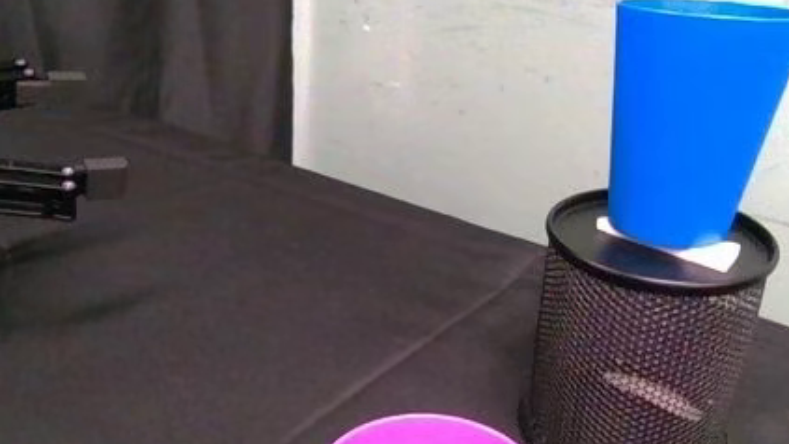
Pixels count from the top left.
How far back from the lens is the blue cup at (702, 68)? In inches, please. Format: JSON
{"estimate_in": 9}
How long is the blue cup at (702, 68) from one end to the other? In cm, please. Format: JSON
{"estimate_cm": 9}
